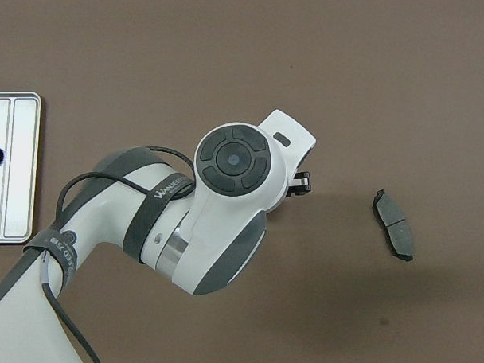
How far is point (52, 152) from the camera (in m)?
0.874
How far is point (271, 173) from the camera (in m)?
0.519
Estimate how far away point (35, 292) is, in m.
0.443
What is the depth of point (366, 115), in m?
0.892
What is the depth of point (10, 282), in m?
0.447
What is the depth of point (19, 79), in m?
0.894
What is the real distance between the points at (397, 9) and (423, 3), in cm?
4.6
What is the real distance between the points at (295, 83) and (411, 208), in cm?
27.7
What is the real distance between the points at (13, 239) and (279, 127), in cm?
48.9
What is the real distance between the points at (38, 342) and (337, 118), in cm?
59.1
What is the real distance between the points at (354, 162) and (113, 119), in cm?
39.9
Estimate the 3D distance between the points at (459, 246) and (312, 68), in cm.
37.2
